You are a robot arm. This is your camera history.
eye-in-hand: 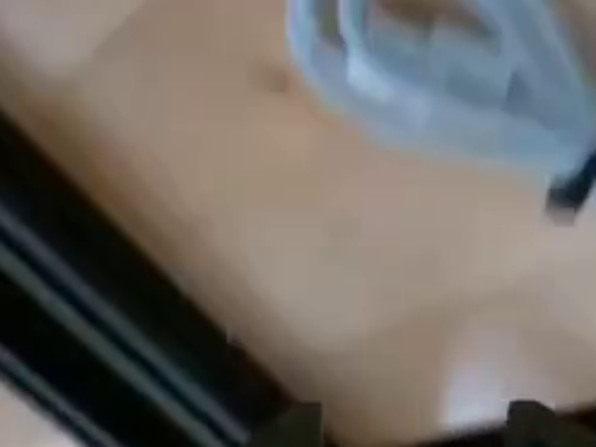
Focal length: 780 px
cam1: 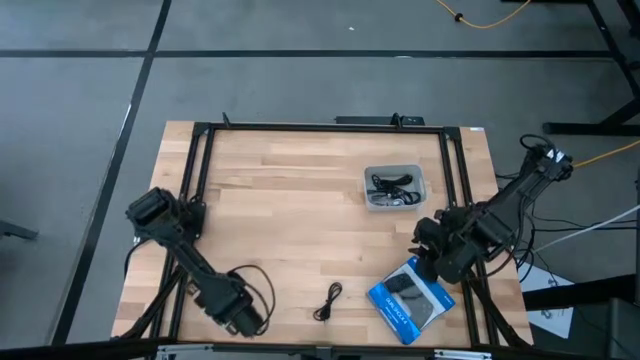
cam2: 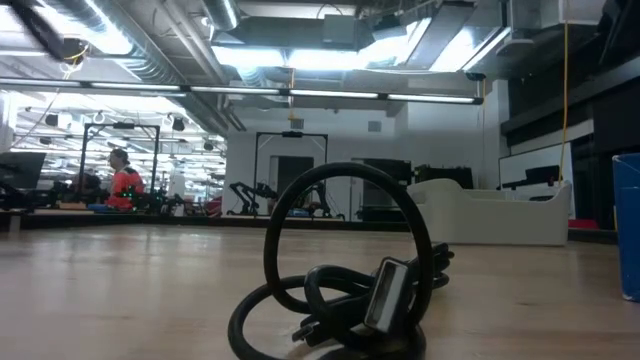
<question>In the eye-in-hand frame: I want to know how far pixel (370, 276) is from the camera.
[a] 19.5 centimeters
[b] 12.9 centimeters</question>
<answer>[a] 19.5 centimeters</answer>
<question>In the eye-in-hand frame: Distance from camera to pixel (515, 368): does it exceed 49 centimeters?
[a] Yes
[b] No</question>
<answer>[b] No</answer>
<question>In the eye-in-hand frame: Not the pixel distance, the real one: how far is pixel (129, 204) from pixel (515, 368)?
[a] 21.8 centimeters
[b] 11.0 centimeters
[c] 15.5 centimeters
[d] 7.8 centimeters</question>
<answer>[b] 11.0 centimeters</answer>
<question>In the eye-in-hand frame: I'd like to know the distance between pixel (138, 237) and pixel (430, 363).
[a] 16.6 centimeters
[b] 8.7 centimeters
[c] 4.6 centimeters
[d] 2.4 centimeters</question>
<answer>[b] 8.7 centimeters</answer>
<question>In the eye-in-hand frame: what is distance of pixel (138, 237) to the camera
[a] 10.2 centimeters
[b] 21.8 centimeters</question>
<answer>[b] 21.8 centimeters</answer>
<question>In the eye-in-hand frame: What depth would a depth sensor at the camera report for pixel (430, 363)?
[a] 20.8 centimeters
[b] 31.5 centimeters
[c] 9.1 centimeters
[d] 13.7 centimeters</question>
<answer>[a] 20.8 centimeters</answer>
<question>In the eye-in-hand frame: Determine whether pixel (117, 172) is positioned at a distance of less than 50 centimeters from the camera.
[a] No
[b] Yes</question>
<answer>[b] Yes</answer>
